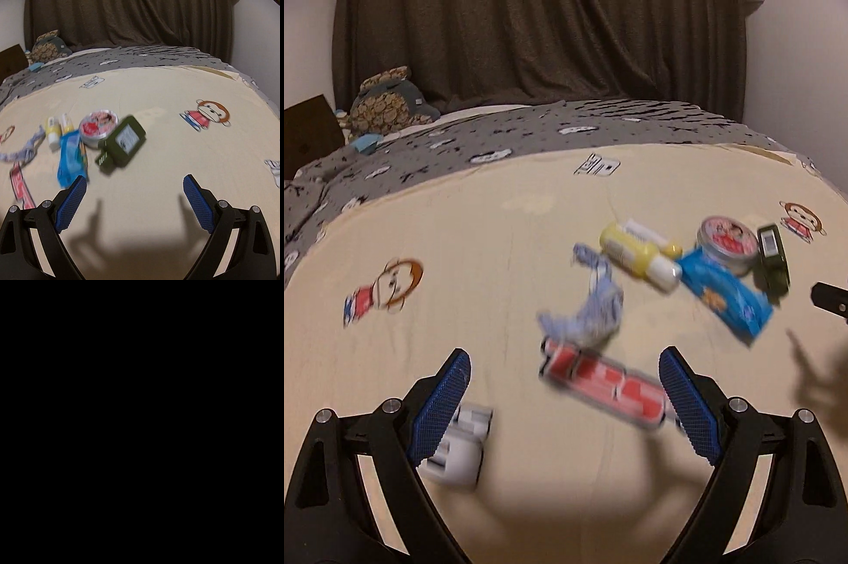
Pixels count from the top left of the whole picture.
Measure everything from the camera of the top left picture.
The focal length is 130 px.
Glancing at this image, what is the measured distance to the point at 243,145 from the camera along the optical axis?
0.182 meters

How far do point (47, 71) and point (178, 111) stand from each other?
3.459ft

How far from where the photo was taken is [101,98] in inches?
12.08

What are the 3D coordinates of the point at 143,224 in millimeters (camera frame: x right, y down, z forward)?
(5, 91, 123)

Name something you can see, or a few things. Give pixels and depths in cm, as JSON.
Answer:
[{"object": "green box", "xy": [123, 142], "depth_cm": 16.9}]

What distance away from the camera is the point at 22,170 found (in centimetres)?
17.0

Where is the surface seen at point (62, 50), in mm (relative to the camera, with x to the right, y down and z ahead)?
(-879, -1056, 1091)

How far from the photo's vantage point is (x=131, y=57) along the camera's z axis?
0.574 metres

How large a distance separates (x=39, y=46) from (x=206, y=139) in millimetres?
1819

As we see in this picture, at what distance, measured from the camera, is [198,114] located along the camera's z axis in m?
0.244

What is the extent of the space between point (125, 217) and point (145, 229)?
26mm

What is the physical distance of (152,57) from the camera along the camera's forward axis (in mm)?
544

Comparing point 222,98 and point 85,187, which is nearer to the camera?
point 85,187

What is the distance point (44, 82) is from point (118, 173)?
0.684 metres

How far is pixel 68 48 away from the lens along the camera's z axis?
3.769 ft

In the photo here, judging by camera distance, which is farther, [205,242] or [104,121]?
[104,121]

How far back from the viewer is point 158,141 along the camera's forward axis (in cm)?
20.2

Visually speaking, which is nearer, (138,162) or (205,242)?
(205,242)
